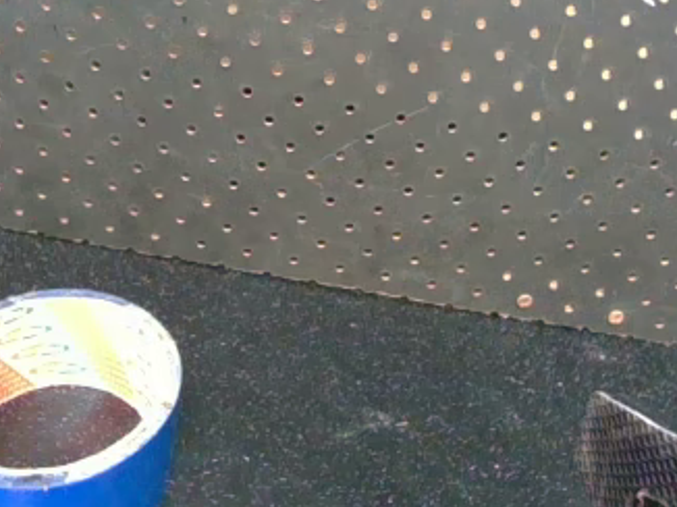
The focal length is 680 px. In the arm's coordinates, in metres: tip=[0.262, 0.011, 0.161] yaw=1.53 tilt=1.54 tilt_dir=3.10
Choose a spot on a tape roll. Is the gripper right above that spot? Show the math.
Tape roll: pixel (52, 422)
Where the gripper would land: below the image
Error right in the image ≈ -0.068 m
Error up in the image ≈ 0.121 m
Image right, in the arm's axes = (cos(yaw), sin(yaw)) = (cos(1.53), sin(1.53)) = (0.041, 0.999)
Image up, in the arm's axes = (-sin(yaw), cos(yaw)) = (-0.999, 0.041)
Move = error right × image right + error up × image up = -0.068 × (0.041, 0.999) + 0.121 × (-0.999, 0.041) = (-0.124, -0.063) m
Target = tip + move = (0.262, 0.011) + (-0.124, -0.063) = (0.138, -0.052) m
Length of the move = √((-0.124)² + (-0.063)²) = 0.139 m
Lined up (within 0.02 m)? 0.139 ≥ 0.02, so no
